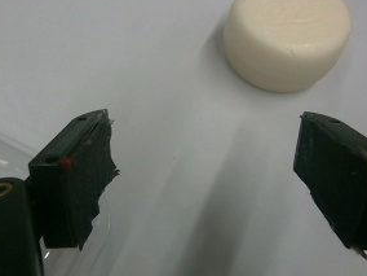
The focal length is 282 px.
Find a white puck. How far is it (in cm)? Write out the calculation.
Pixel: (288, 31)
Endpoints: (229, 11), (339, 55)
Span in pixels = sqrt((339 - 229)^2 + (55 - 11)^2) = 118 px
Physical span ≈ 6.1 cm
Depth = focal length * physical span / span in pixels = 282 * 6.1 / 118 = 14.6 cm
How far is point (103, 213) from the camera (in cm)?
13.5
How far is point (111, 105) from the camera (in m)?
0.161
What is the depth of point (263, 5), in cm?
14.6
